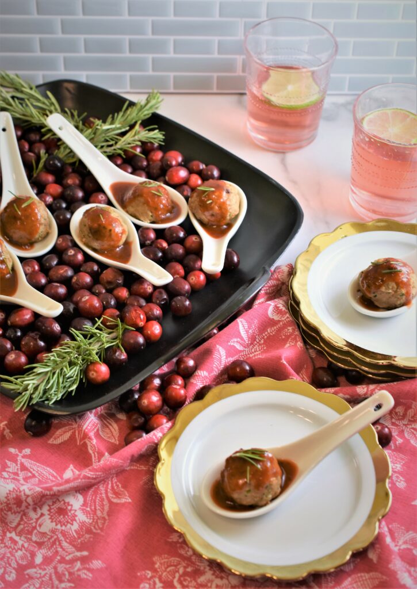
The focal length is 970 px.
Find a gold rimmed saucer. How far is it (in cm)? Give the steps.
Position in the image: (185, 441)
Endpoints: (160, 444), (385, 513)
Apparent span = sqrt((385 - 160)**2 + (513 - 444)**2) = 235 px
Real span ~ 15.0 cm
Depth = focal length * real span / apparent span = 970 * 15.0 / 235 = 61.9 cm
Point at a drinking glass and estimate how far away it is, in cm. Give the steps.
Position in the image: (287, 81)
Endpoints: (278, 150), (294, 19)
Apparent span = sqrt((294 - 278)**2 + (150 - 19)**2) = 132 px
Real span ~ 11.8 cm
Depth = focal length * real span / apparent span = 970 * 11.8 / 132 = 86.7 cm
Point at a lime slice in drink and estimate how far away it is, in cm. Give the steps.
Position in the image: (291, 88)
Endpoints: (262, 85), (320, 92)
Apparent span = sqrt((320 - 262)**2 + (92 - 85)**2) = 58 px
Real span ~ 5.0 cm
Depth = focal length * real span / apparent span = 970 * 5.0 / 58 = 83.6 cm
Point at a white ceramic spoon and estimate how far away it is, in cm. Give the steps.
Position in the image: (309, 450)
Endpoints: (213, 511), (391, 397)
Apparent span = sqrt((391 - 213)**2 + (511 - 397)**2) = 211 px
Real span ~ 13.3 cm
Depth = focal length * real span / apparent span = 970 * 13.3 / 211 = 61.1 cm
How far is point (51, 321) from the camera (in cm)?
69.5
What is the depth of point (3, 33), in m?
0.90
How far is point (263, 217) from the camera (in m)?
0.79
